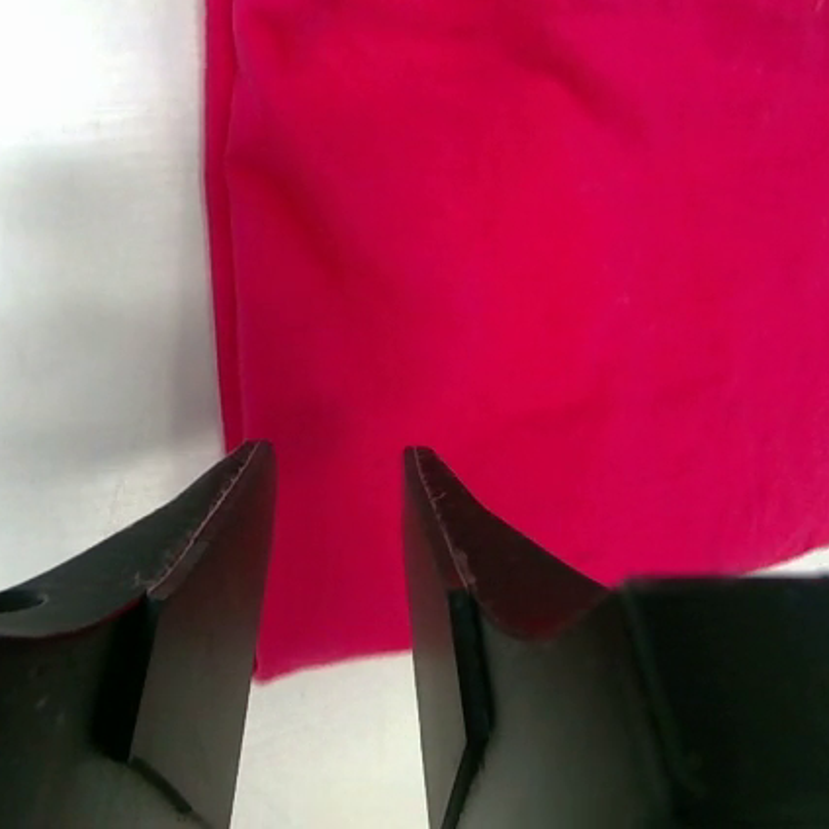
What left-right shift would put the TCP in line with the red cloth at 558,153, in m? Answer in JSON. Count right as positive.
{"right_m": 0.060}
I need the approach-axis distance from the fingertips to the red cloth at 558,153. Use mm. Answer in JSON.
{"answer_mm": 106}
